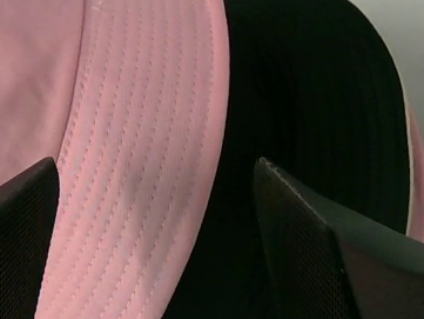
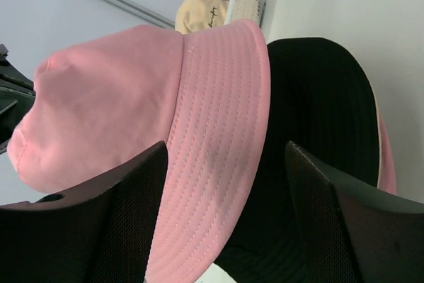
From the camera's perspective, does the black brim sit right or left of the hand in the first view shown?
right

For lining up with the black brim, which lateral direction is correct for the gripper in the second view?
right

